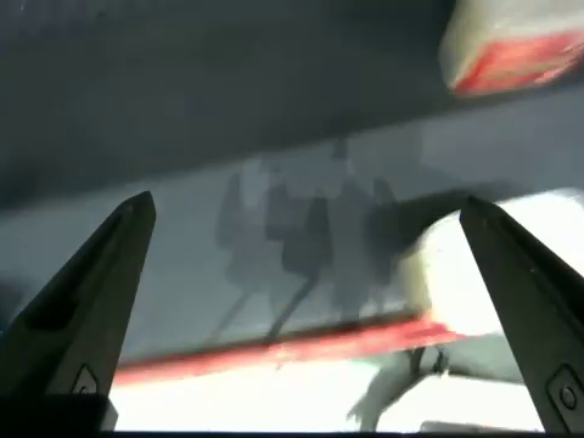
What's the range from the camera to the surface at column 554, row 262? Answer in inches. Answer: That's 3.7 in.
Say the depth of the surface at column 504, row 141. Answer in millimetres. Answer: Maybe 298 mm.
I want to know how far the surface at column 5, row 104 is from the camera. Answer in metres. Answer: 0.352 m or so.
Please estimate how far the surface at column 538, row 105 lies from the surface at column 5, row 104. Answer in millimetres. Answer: The distance is about 441 mm.
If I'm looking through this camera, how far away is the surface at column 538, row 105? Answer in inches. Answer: Estimated at 11.7 in.
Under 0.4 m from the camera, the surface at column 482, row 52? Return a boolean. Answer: True
